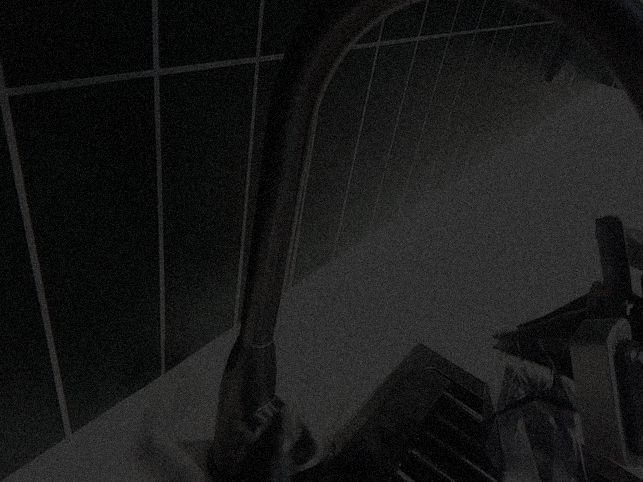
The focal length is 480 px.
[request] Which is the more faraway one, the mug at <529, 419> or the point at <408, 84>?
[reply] the point at <408, 84>
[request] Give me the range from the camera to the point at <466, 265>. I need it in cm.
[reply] 70.6 cm
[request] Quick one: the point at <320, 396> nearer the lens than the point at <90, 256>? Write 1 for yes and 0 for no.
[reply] 0
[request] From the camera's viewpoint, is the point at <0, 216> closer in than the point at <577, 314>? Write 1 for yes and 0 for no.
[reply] 1
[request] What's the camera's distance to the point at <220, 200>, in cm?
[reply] 35.2 cm
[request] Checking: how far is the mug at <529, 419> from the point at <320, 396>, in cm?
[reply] 19.5 cm
